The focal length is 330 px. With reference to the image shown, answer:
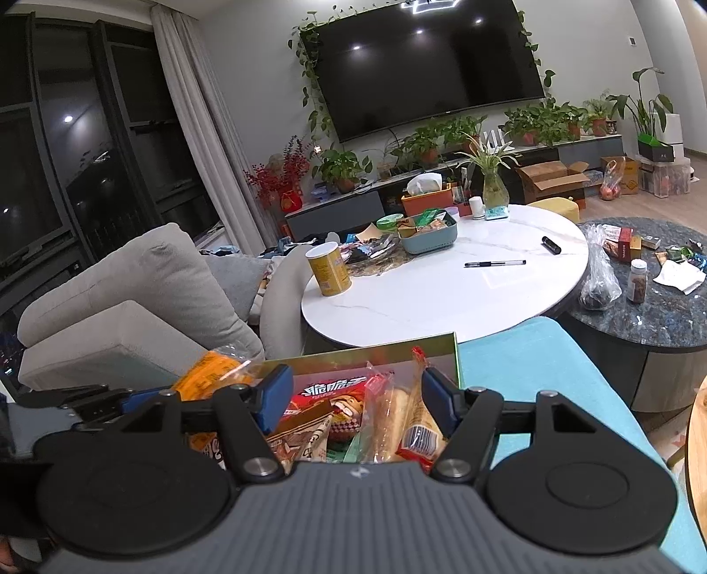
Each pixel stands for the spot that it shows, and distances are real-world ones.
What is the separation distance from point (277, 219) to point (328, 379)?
2191 millimetres

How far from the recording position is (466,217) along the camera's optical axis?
1.01 meters

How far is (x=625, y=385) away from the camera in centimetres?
48.5

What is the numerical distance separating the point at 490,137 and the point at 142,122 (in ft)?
7.58

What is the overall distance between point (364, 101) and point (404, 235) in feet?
5.24

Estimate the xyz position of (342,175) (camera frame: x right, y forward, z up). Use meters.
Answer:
(-0.097, 2.073, 0.770)

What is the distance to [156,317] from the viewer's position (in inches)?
16.56

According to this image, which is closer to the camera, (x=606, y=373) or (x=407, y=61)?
(x=606, y=373)

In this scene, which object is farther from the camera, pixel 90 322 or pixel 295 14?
pixel 295 14

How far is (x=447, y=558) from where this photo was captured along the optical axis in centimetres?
3.4

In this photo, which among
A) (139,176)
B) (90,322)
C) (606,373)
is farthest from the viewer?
(139,176)

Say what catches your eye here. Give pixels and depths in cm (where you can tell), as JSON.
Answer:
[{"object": "dark marble table", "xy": [640, 317]}, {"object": "long bread packet", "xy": [410, 414], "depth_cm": 21.2}, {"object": "red snack packet", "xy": [332, 393]}]

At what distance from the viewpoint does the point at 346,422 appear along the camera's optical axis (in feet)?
0.72

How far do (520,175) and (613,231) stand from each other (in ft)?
4.34

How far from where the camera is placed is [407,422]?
20.5 cm

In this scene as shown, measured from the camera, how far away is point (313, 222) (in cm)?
225.0

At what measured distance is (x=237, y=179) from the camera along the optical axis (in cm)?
213.9

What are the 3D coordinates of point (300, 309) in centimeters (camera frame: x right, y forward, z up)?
(-14.5, 83.6, -4.1)
